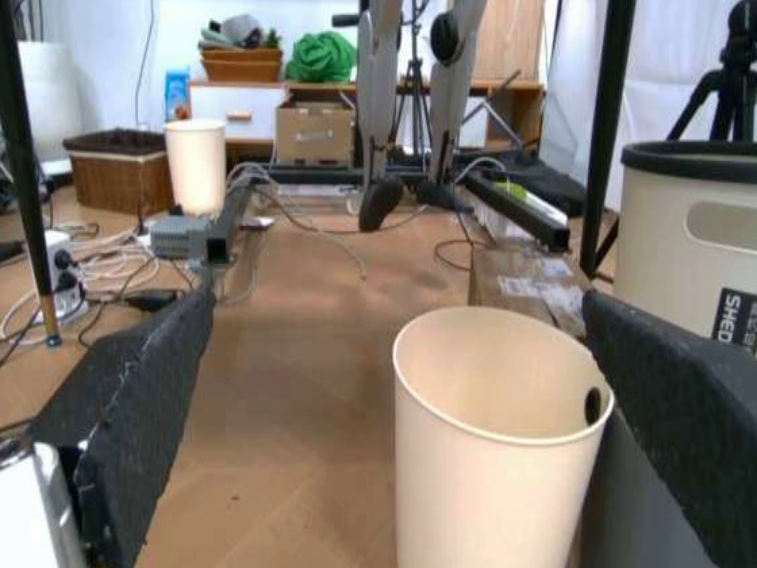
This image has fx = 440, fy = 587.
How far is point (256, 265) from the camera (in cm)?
143.9
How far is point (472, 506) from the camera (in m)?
0.410
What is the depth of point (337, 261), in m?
1.491
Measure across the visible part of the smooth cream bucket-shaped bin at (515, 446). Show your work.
Actual size ≈ 19.7 cm
Edges: (395, 446), (599, 446)
Size in the image = 599 - 395 = 204 px
